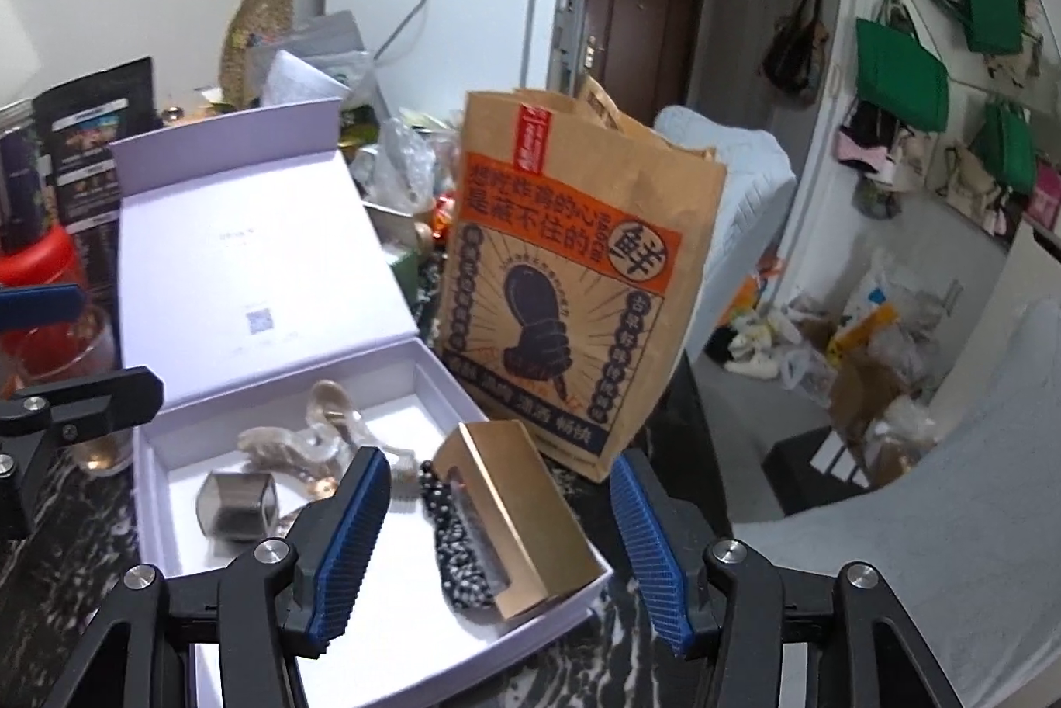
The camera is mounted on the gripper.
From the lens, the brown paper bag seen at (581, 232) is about 26 centimeters away.
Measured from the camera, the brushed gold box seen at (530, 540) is 20 centimeters away.
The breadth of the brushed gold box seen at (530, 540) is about 5 centimeters.
